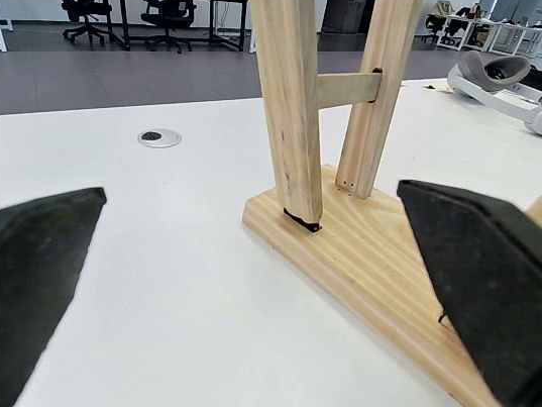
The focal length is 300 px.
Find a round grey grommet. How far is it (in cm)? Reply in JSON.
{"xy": [152, 138], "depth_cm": 42.2}
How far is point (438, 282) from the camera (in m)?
0.077
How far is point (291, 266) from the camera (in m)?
0.261
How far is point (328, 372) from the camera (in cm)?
19.2
